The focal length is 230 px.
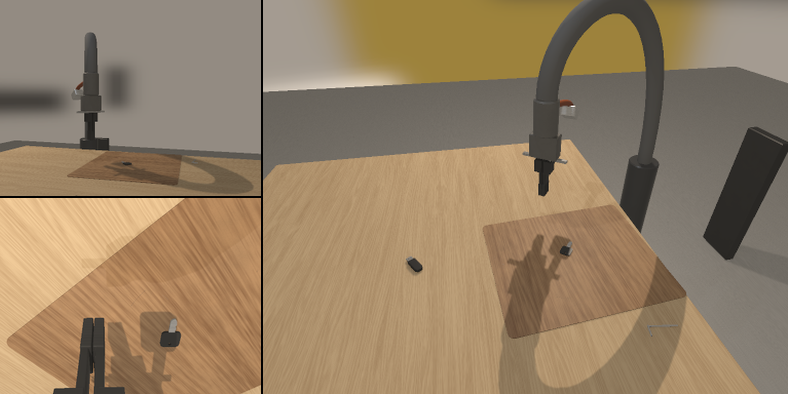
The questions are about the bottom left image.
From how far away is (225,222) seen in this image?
22.4 cm

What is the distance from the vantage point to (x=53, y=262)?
228 mm

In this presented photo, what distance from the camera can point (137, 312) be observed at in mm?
270

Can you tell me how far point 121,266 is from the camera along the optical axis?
9.33 inches

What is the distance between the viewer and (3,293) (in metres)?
0.241

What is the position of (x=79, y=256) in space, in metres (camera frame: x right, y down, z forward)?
(-0.051, -0.040, 0.227)

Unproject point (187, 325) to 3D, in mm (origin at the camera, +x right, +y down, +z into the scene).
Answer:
(68, 35, 288)

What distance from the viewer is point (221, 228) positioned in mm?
227

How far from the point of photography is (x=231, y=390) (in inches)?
14.35

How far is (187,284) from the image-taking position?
0.256 m

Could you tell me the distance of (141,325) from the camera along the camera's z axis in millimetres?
281
